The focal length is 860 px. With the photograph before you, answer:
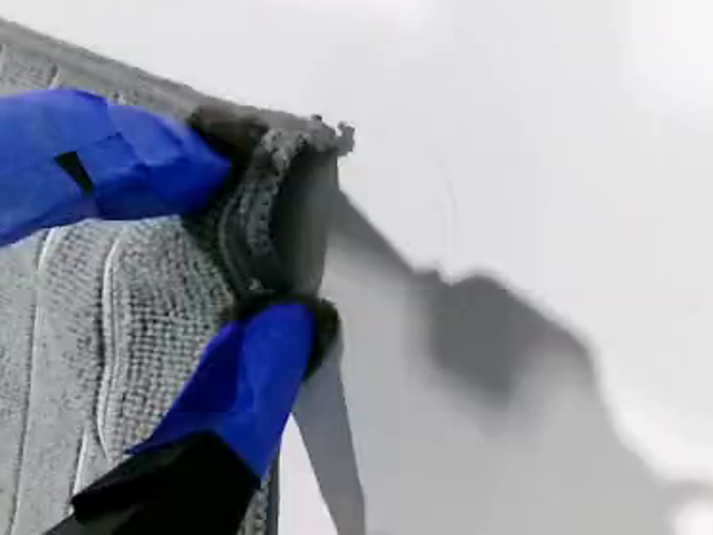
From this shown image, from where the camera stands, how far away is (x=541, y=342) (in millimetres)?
116

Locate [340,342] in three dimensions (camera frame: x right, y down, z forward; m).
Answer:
(-0.003, 0.012, 0.136)

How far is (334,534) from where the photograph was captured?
140 millimetres

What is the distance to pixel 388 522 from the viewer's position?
13.4 centimetres

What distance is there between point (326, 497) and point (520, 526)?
34mm

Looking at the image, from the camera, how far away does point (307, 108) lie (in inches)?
5.33

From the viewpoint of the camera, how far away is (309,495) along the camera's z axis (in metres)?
0.143

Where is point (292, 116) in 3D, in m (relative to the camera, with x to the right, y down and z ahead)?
(-0.010, -0.024, 0.137)

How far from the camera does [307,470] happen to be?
0.468 feet

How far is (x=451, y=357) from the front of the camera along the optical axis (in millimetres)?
125

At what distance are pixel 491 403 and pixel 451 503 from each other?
0.055 feet

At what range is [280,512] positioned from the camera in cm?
14.7

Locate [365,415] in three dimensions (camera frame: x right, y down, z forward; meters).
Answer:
(0.001, 0.023, 0.135)

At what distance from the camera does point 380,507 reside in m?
0.134
